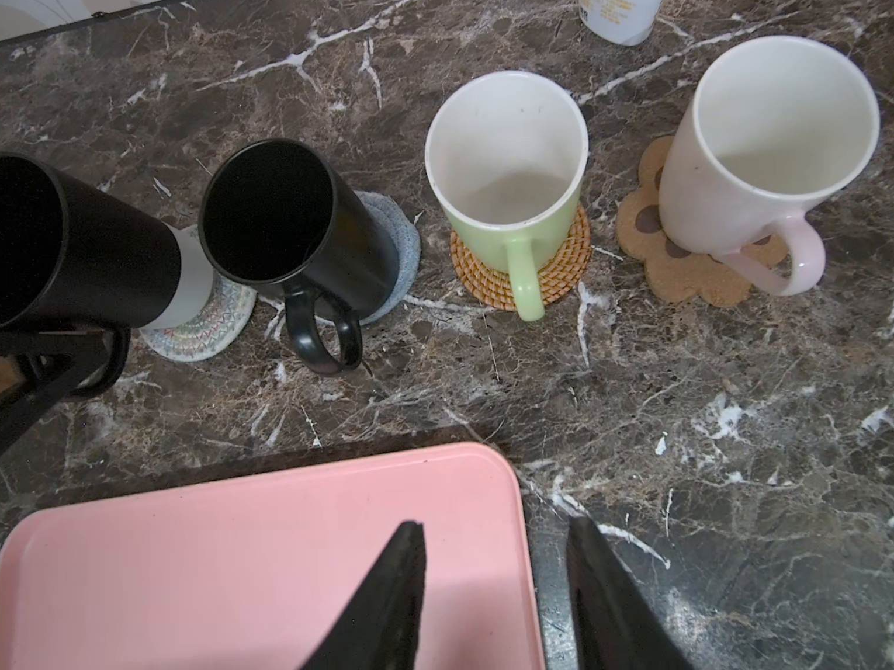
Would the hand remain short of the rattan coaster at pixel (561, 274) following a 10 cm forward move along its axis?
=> Yes.
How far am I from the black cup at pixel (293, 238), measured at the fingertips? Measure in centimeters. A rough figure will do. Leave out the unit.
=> 26
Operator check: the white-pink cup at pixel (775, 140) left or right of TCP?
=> right
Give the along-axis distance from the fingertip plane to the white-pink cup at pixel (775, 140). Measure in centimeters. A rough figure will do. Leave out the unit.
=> 19
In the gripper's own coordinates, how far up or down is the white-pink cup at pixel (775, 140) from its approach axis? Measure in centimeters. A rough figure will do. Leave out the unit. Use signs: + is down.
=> -7
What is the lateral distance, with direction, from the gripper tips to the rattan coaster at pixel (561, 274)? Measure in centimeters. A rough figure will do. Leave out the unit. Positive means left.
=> -5
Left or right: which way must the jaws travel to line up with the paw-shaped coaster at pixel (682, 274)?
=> right
